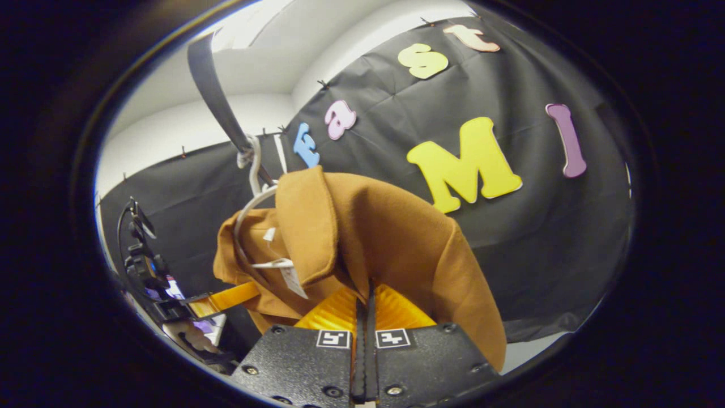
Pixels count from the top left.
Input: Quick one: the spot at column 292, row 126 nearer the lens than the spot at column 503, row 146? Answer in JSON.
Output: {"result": false}
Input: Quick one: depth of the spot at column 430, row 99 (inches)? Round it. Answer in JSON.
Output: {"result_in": 21}
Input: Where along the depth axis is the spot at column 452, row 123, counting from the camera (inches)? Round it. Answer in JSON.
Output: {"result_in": 20}
